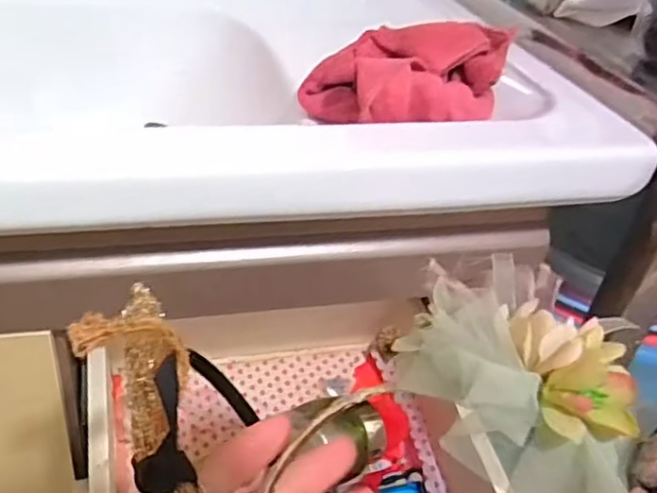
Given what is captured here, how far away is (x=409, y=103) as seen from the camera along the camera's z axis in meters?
0.393

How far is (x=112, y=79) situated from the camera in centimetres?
64.3

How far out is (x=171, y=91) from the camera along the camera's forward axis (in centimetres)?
64.4

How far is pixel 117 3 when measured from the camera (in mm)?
703

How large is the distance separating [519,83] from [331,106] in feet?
0.492

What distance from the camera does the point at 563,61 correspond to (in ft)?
1.627

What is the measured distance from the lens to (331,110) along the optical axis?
435 mm

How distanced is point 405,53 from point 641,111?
0.155m

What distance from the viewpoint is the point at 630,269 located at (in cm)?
45.2

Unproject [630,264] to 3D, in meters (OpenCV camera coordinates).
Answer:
(0.203, 0.014, 0.453)

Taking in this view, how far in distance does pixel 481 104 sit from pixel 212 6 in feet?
1.300

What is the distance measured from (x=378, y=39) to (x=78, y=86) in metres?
0.334

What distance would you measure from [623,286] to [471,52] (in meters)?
0.191

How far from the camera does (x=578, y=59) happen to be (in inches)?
19.25

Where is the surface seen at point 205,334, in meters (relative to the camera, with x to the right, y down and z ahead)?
(-0.111, 0.080, 0.572)

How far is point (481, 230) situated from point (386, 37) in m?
0.154

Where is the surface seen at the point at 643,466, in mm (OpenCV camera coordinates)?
(89, 63, 188)

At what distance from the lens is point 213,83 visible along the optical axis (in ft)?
2.105
